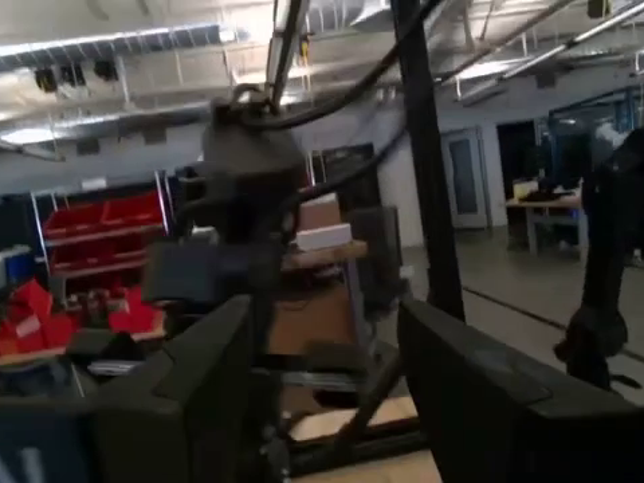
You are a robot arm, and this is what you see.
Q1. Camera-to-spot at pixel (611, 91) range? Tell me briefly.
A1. The camera is 5.35 meters from the spot at pixel (611, 91).

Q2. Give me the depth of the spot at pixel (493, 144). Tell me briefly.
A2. Its depth is about 5.64 meters.

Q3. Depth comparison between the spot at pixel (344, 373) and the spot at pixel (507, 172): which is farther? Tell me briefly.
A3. The spot at pixel (507, 172), it's more distant.

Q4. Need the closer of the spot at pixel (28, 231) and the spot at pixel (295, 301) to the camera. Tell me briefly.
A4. The spot at pixel (295, 301) sits closer.

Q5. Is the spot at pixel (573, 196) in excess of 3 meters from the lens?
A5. Yes

